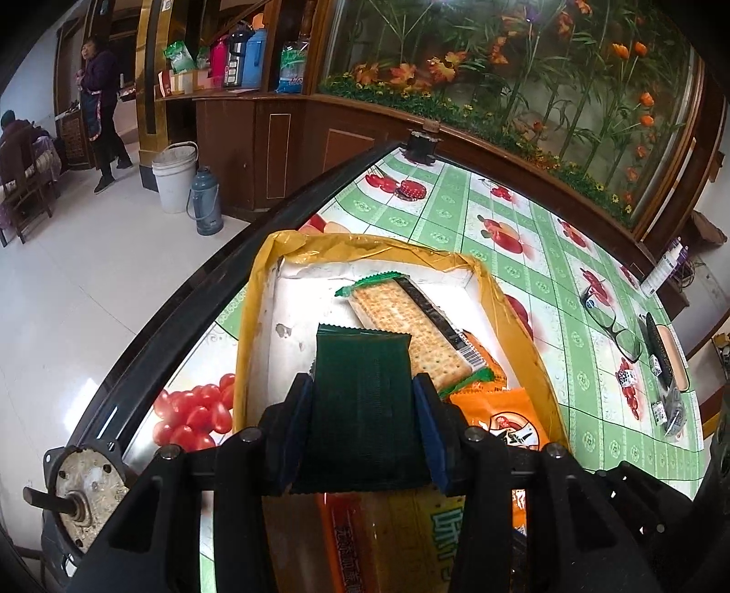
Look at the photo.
Of the dark green packet seen at (361, 379) and pixel (520, 116), the camera is closer to the dark green packet seen at (361, 379).
Between the fruit-print tablecloth seen at (502, 219) and the yellow-lined tray seen at (256, 292), the one closer to the camera is the yellow-lined tray.
The depth at pixel (170, 312) is 7 inches.
